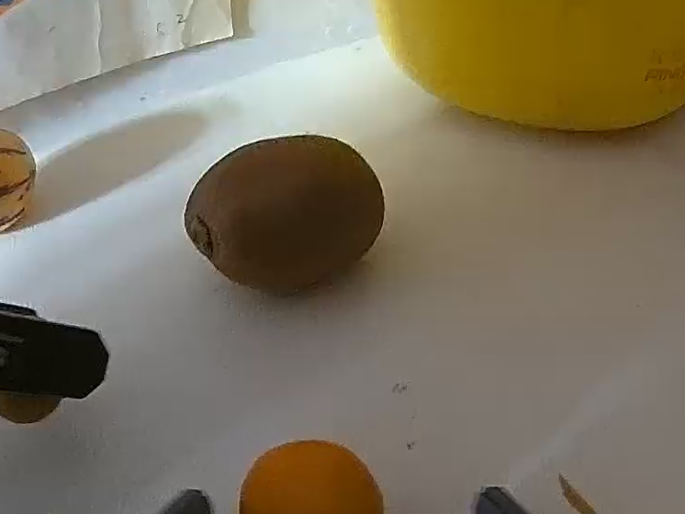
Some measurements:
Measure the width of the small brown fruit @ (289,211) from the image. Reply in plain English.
Best guess: 2.3 inches.
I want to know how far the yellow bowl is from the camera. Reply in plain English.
The depth is 9.5 inches.
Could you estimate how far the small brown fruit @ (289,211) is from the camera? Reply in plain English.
Roughly 8.1 inches from the viewpoint.
